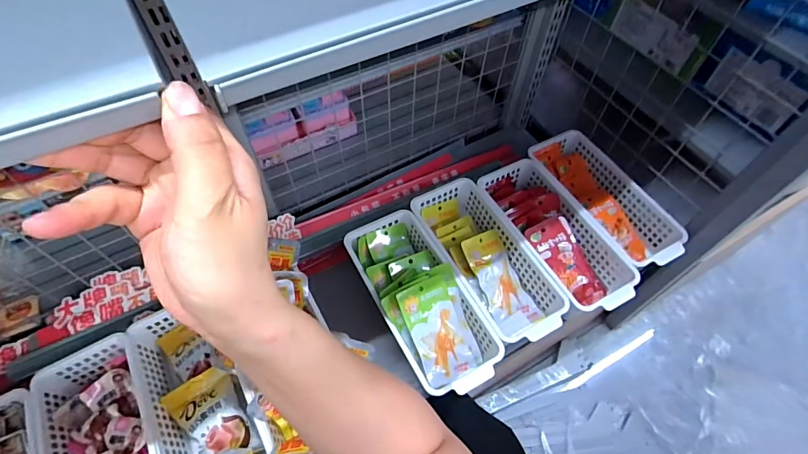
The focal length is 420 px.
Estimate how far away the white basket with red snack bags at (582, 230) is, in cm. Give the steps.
Edge pixels: (497, 169), (622, 304)
Real size ≈ 32.1 cm
Apparent size = √((622 - 497)² + (304 - 169)²) = 184 px
Distance from the camera = focal length · real size / apparent size = 420 · 32.1 / 184 = 73.3 cm
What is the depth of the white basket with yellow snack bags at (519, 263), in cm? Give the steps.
Edge pixels: (437, 187), (548, 335)
Real size ≈ 31.2 cm
Apparent size = √((548 - 437)² + (335 - 187)²) = 185 px
Distance from the camera = focal length · real size / apparent size = 420 · 31.2 / 185 = 70.8 cm
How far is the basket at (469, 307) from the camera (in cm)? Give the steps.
Edge pixels: (379, 219), (474, 387)
Real size ≈ 30.2 cm
Apparent size = √((474 - 379)² + (387 - 219)²) = 193 px
Distance from the camera = focal length · real size / apparent size = 420 · 30.2 / 193 = 65.7 cm
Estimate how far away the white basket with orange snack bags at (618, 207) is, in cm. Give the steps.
Edge pixels: (554, 136), (672, 260)
Real size ≈ 32.0 cm
Apparent size = √((672 - 554)² + (260 - 136)²) = 171 px
Distance from the camera = focal length · real size / apparent size = 420 · 32.0 / 171 = 78.6 cm
